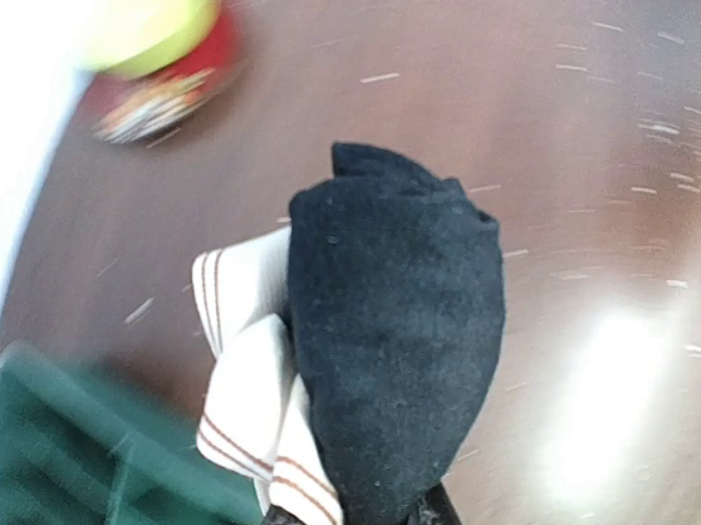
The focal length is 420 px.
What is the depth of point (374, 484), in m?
0.071
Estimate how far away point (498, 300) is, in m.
0.084
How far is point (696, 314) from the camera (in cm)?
24.0
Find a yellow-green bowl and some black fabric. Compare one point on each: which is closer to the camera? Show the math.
Yellow-green bowl: pixel (158, 14), depth ≈ 29.6 cm
Black fabric: pixel (395, 261), depth ≈ 8.1 cm
Compare the depths: 8.1 < 29.6
Closer to the camera: black fabric
